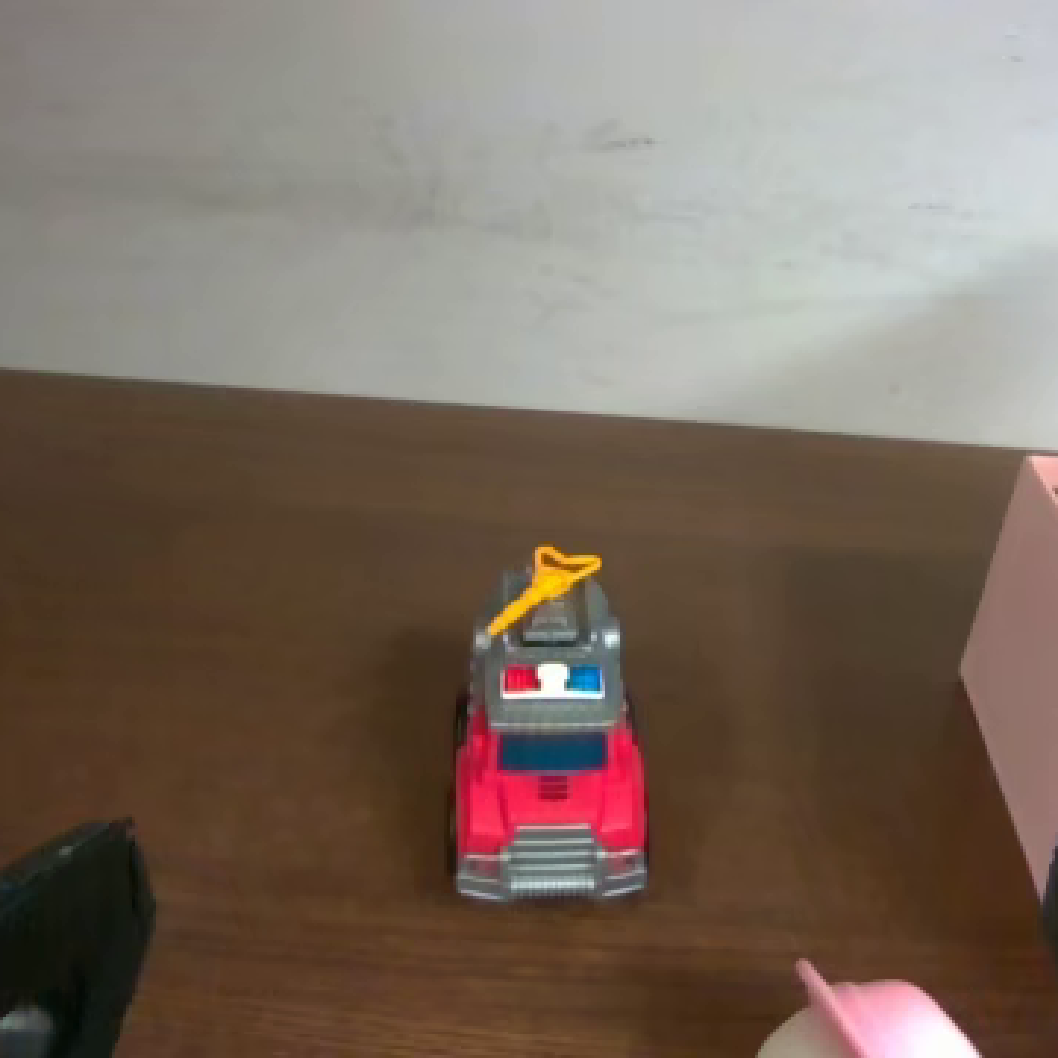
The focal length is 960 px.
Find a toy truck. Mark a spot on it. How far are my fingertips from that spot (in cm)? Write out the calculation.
Where the fingertips would meet: pixel (597, 869), depth ~ 9.5 cm
Toy truck: pixel (548, 839), depth ~ 27.8 cm
Forward = object depth - fingertip depth = 27.8 - 9.5 = 18.3 cm
Right of the fingertips ~ -1.6 cm
Down from the fingertips ~ 5.6 cm
Straight-line distance = sqrt(forward**2 + right**2 + down**2) = sqrt(18.3**2 + (-1.6)**2 + 5.6**2) = 19.2 cm
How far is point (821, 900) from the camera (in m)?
0.302
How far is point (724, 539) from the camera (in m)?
0.499
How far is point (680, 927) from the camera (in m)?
0.290
